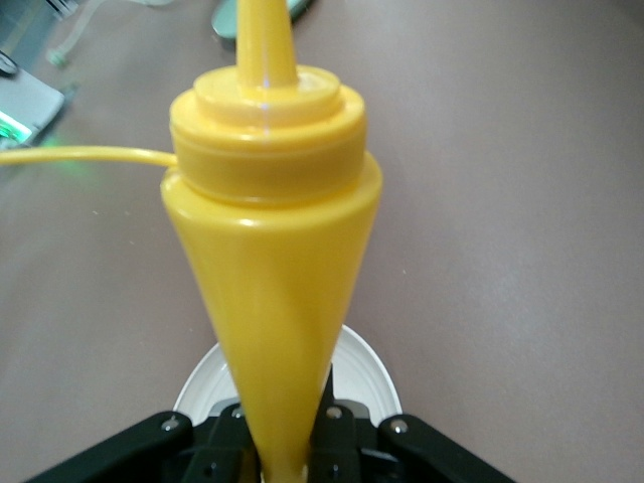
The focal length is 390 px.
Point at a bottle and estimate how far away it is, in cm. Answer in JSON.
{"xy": [272, 190], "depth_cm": 7.0}
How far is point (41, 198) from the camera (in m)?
0.666
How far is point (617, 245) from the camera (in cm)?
27.1
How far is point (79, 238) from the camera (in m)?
0.555
